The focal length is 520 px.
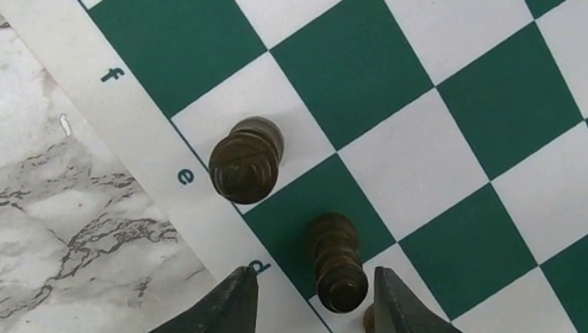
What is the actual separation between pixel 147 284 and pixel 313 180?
0.066 m

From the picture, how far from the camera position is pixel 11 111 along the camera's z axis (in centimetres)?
16.3

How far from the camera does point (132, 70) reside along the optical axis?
0.160 metres

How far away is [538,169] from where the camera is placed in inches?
6.57

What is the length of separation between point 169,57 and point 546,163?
0.125m

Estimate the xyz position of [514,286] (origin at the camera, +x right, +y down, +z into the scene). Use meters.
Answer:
(0.079, 0.042, 0.174)

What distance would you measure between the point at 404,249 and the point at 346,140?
0.042 meters

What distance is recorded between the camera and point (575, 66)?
16.1 cm

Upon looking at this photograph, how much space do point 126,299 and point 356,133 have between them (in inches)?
3.70

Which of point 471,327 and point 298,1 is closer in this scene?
point 298,1

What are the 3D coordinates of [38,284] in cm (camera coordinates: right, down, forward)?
(-8.3, 3.9, 17.3)

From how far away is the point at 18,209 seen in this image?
16.8 cm

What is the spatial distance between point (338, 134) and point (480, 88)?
0.156ft

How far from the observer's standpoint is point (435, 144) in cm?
16.5

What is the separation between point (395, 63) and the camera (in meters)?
0.160

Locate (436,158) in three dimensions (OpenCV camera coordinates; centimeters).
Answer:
(4.7, -0.2, 16.6)

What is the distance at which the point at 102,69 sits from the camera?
16.0 cm

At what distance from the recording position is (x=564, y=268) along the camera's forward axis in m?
0.173

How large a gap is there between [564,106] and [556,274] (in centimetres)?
5.9
